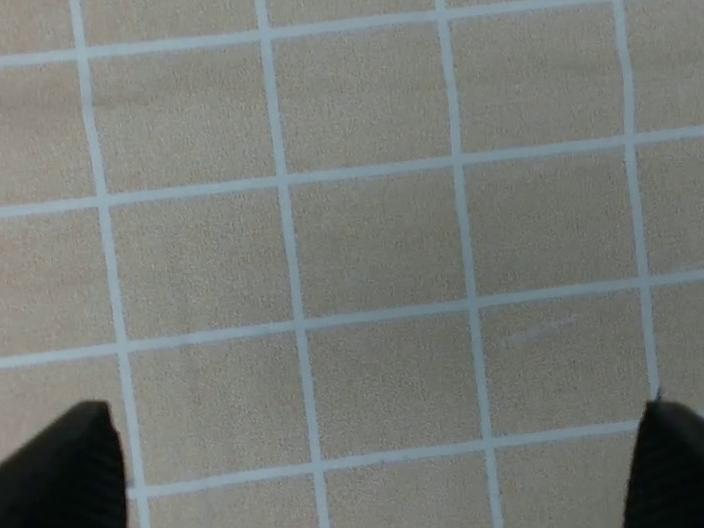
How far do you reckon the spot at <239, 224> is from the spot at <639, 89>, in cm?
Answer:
Around 11.5 centimeters
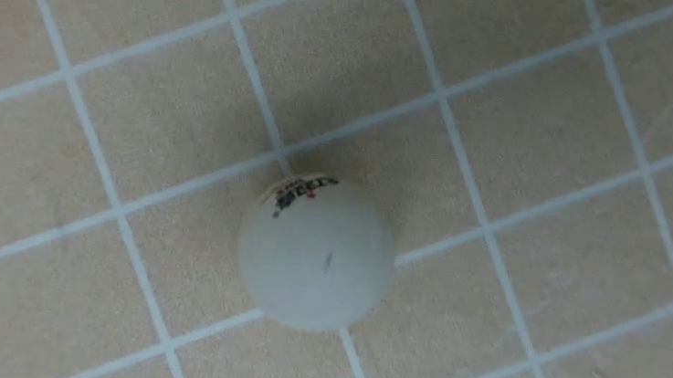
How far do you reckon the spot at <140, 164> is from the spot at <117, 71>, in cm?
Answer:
Around 2.6 centimeters
